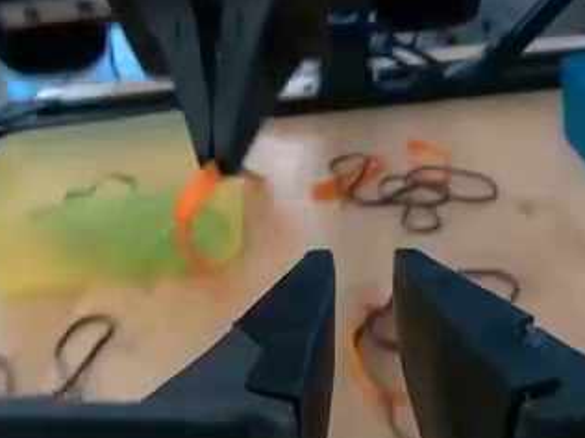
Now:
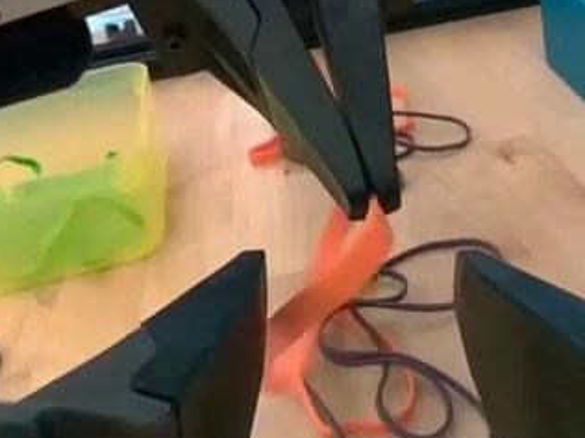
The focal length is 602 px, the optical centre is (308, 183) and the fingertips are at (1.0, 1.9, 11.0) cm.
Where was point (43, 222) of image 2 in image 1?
[149, 228]
